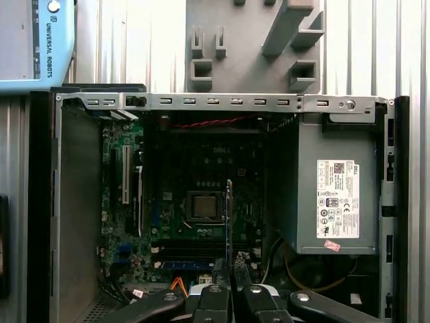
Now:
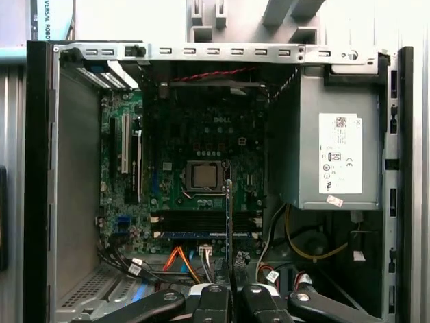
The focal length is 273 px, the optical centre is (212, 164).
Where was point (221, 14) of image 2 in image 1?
[221, 45]
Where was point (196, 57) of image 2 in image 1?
[196, 107]
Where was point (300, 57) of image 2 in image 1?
[299, 107]
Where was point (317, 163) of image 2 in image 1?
[315, 209]
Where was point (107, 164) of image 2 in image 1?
[108, 194]
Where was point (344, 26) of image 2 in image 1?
[343, 56]
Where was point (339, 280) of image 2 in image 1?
hidden
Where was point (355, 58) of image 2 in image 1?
[352, 107]
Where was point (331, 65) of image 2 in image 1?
[329, 114]
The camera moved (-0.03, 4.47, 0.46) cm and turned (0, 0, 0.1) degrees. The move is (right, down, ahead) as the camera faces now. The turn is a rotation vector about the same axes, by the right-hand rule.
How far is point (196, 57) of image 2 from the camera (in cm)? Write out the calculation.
In image 1: (196, 107)
Lens distortion: small
Corrected for the turn = (196, 107) rotated by (0, 0, -0.1) degrees = (196, 107)
Shift in y = 107 − 57 = 50 px
Pixels from centre = 107 − 164 = -57 px
Depth = (focal length × move down − pixels from centre × move ahead) ÷ shift = (273 × 4.47 − (-57) × 0.46) ÷ 50 = (1220.31 − (-26.22)) ÷ 50 = 1246.53 ÷ 50 = 24.9 cm
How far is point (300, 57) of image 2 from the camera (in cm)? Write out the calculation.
In image 1: (299, 107)
Lens distortion: small
Corrected for the turn = (299, 107) rotated by (0, 0, -0.1) degrees = (299, 107)
Shift in y = 107 − 57 = 50 px
Pixels from centre = 107 − 164 = -57 px
Depth = (focal length × move down − pixels from centre × move ahead) ÷ shift = (273 × 4.47 − (-57) × 0.46) ÷ 50 = (1220.31 − (-26.22)) ÷ 50 = 1246.53 ÷ 50 = 24.9 cm
